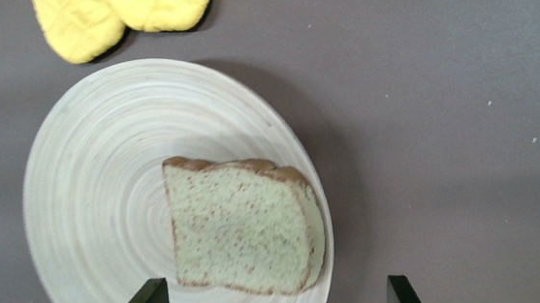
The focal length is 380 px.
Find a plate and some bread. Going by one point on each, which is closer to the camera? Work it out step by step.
Plate: pixel (94, 201), depth ≈ 35.8 cm
Bread: pixel (247, 224), depth ≈ 30.5 cm
Comparison: 30.5 < 35.8
Answer: bread
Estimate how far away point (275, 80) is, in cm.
32.0
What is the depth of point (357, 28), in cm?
29.6
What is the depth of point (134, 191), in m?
0.354
